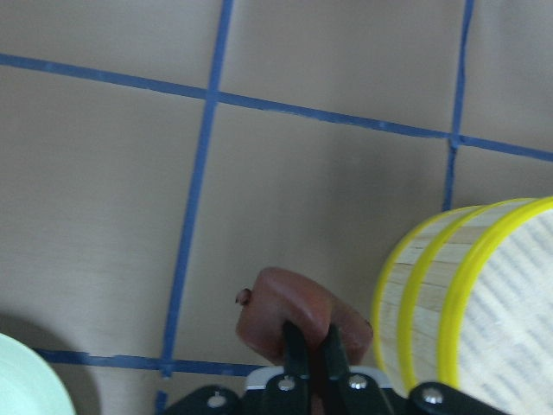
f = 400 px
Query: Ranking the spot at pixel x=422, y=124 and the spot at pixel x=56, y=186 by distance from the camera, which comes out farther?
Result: Ranking the spot at pixel x=422, y=124 and the spot at pixel x=56, y=186 by depth, the farther comes out as the spot at pixel x=422, y=124.
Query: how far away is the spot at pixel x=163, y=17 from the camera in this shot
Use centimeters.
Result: From the viewpoint of this photo, the spot at pixel x=163, y=17 is 36.5cm away.
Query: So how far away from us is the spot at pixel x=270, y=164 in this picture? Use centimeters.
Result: The picture puts the spot at pixel x=270, y=164 at a depth of 37.1cm.
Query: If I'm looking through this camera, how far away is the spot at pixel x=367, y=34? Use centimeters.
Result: The spot at pixel x=367, y=34 is at a depth of 40.0cm.
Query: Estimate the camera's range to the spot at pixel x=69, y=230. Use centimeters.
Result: The depth of the spot at pixel x=69, y=230 is 33.6cm.
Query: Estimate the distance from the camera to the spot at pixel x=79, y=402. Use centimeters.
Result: The distance from the camera to the spot at pixel x=79, y=402 is 32.5cm.
